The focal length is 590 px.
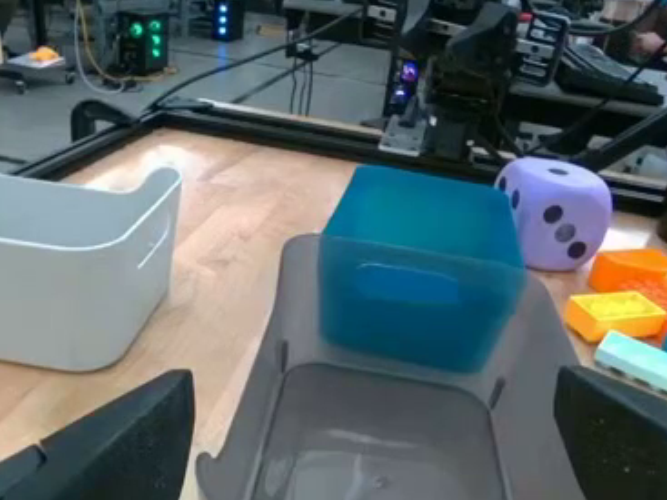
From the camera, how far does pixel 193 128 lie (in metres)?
0.76

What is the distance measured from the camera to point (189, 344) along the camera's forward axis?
35.6 centimetres

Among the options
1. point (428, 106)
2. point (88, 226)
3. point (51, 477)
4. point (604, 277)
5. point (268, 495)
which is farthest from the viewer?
point (428, 106)

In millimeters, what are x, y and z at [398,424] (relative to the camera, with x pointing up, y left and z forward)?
(-95, -35, 314)

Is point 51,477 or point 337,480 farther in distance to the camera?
point 337,480

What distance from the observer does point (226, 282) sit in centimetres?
42.9

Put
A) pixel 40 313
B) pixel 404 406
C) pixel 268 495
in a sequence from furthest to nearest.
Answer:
pixel 404 406 > pixel 40 313 > pixel 268 495

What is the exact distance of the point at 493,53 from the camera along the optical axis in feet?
1.67

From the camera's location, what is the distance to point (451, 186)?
0.44 meters

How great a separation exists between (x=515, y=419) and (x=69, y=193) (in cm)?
32.4

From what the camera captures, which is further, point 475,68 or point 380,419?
point 475,68

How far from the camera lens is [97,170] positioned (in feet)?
1.97

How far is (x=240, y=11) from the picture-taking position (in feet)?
15.84

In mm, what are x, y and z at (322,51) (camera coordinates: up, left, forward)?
(394, 23, 1199)

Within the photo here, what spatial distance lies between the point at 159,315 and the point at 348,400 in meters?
0.14

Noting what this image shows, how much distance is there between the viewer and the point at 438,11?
21.13 inches

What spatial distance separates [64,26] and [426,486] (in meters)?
4.66

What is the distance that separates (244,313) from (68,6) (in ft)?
14.75

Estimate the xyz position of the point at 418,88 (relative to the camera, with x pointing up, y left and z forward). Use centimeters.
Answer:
(19.4, -10.2, 72.3)

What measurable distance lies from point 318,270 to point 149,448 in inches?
9.73

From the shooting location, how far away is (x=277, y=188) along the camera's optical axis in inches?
24.29

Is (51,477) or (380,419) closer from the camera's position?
(51,477)

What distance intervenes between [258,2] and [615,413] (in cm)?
518.9
